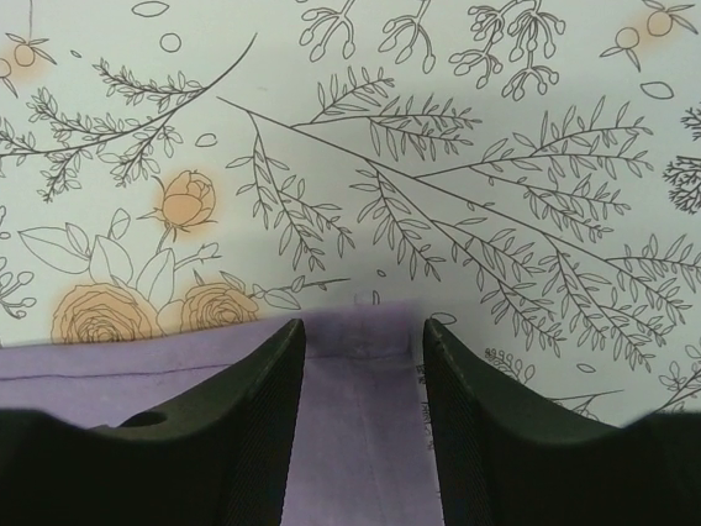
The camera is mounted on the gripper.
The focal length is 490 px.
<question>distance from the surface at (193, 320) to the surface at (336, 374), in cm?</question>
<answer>5.1 cm.</answer>
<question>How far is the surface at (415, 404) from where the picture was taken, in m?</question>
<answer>0.157 m.</answer>
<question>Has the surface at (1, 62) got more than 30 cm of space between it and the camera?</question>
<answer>No.</answer>
